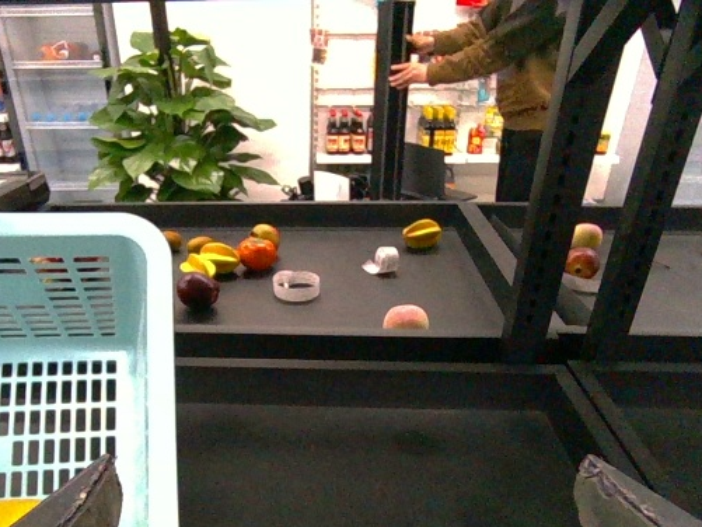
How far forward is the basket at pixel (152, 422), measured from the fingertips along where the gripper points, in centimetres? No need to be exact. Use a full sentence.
The approach depth from the fingertips to the basket at pixel (152, 422) is about 20 cm.
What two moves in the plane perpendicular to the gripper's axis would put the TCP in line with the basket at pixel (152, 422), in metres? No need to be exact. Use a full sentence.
The alignment correction needed for the basket at pixel (152, 422) in the end effector's frame is 0.09 m left and 0.15 m down.
